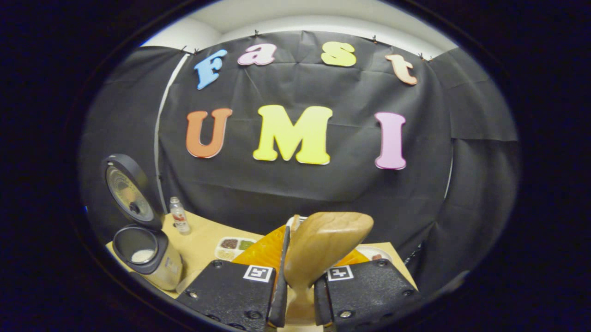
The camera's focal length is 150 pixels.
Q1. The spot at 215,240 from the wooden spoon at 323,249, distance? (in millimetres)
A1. 618

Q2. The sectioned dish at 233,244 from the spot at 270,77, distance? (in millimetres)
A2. 896

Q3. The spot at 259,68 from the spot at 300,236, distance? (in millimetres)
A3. 901

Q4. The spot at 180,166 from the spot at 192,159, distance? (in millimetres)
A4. 99

